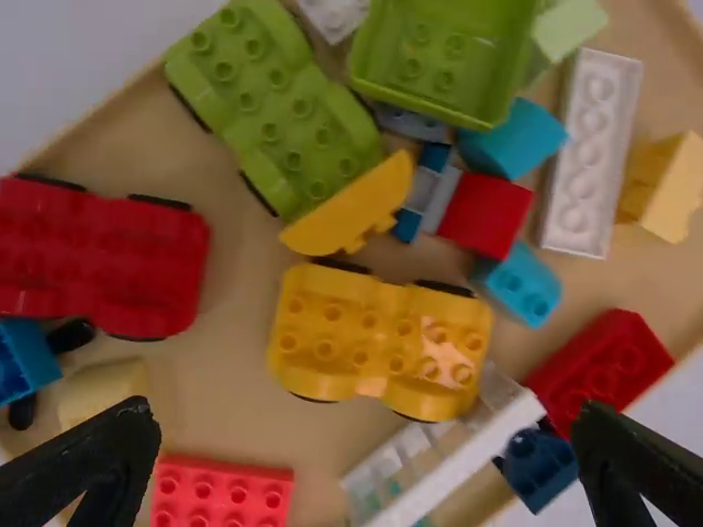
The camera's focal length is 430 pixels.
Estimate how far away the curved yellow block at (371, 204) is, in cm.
17.8
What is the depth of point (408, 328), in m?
0.19
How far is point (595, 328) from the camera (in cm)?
21.1
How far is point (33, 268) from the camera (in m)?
0.18
